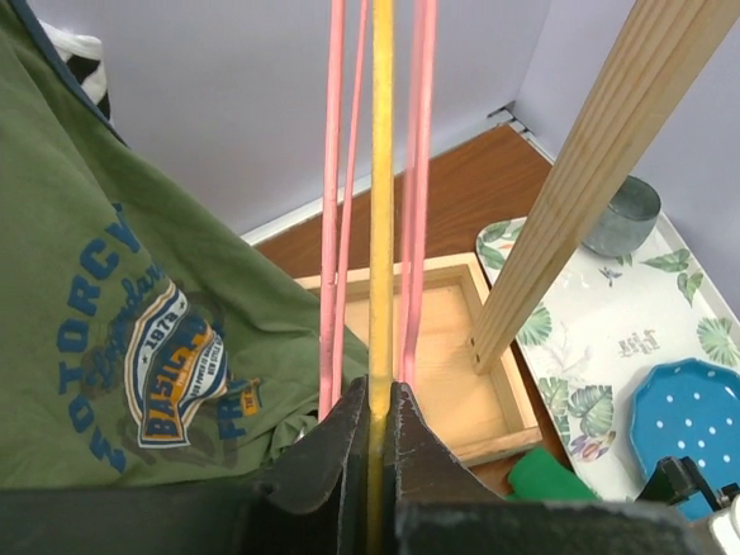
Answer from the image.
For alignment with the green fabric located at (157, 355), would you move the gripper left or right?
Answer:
Left
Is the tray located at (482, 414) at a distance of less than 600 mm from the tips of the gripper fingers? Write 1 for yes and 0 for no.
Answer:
1
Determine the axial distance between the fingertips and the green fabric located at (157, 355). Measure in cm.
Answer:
15.2 cm
